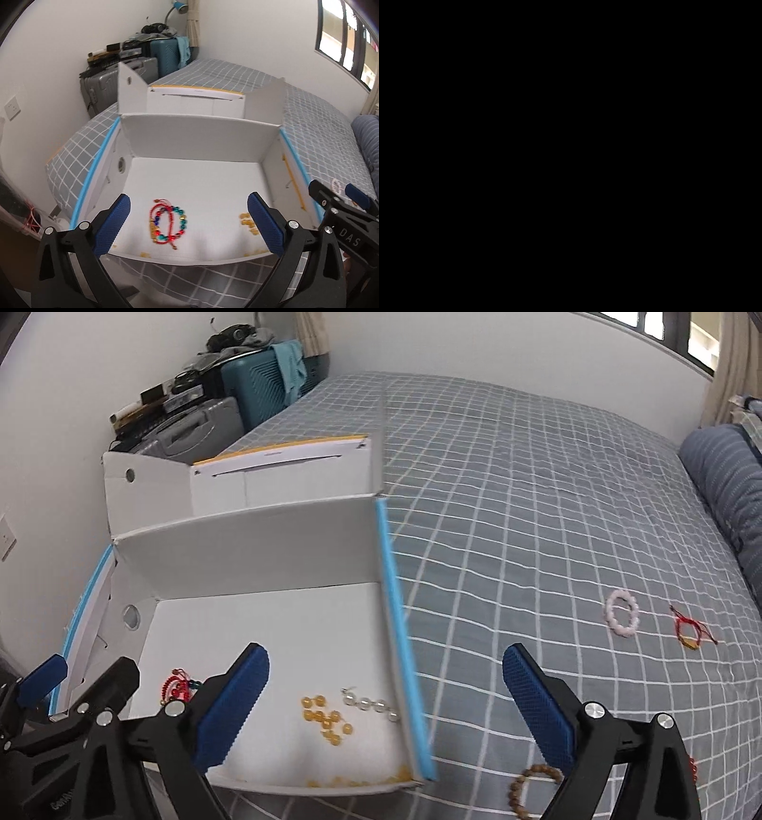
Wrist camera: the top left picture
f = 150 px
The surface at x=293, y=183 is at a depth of 21.3 cm.
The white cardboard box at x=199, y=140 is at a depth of 30.0 cm.
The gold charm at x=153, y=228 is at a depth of 22.9 cm.
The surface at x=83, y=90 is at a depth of 60.5 cm.
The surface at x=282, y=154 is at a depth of 25.6 cm.
